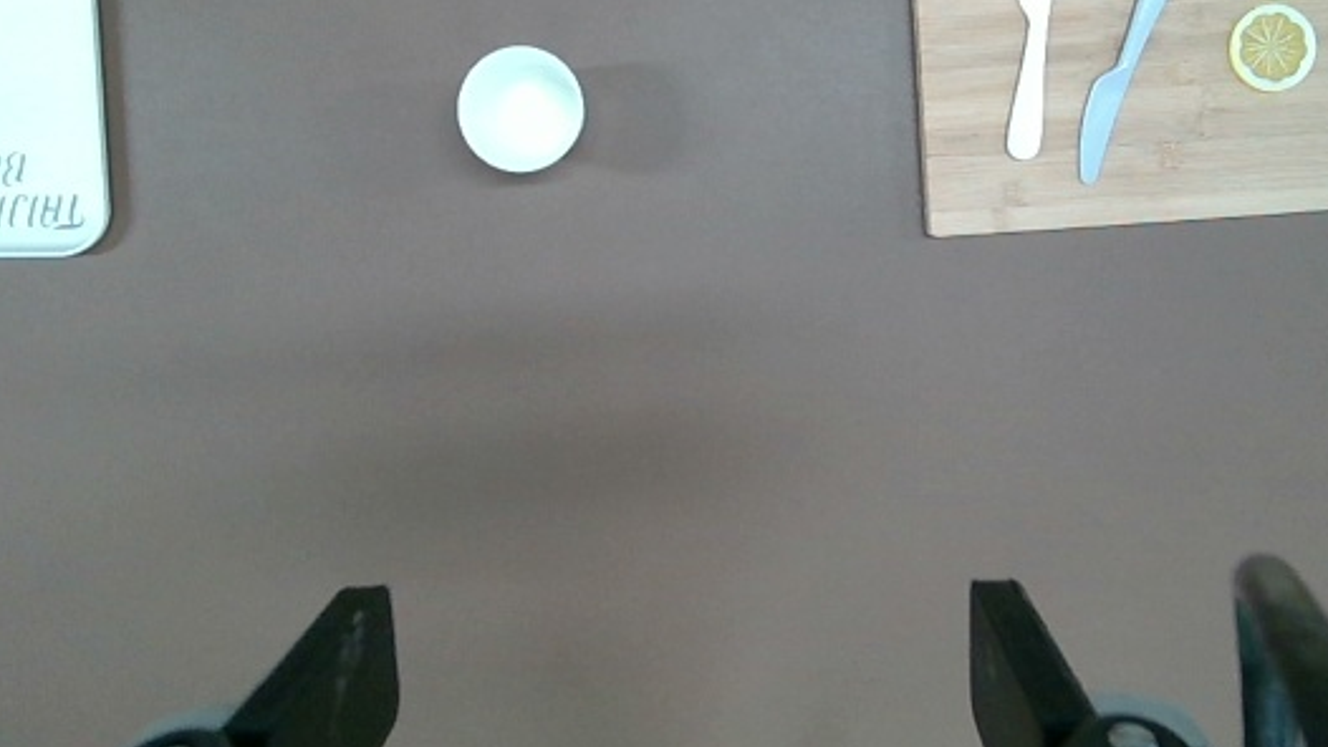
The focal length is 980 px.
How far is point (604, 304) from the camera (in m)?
0.686
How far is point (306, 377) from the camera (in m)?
0.691
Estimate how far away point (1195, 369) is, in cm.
68.9
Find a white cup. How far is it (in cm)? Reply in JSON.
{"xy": [518, 97], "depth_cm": 60.3}
